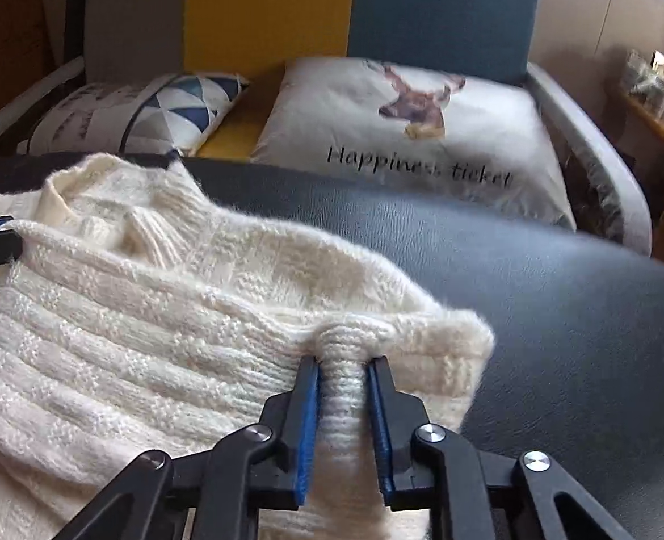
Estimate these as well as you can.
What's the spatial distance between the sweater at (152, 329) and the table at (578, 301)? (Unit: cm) 24.5 centimeters.
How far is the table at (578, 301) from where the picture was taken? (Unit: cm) 18.8 centimeters.
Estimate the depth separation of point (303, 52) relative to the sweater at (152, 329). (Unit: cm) 48.5 centimeters.
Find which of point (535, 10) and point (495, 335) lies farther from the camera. Point (535, 10).
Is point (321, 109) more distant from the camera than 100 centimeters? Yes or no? No.
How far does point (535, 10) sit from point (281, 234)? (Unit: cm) 73.8 centimeters.
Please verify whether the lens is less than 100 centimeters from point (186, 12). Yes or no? Yes.
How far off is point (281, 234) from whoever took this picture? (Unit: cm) 18.1 centimeters.
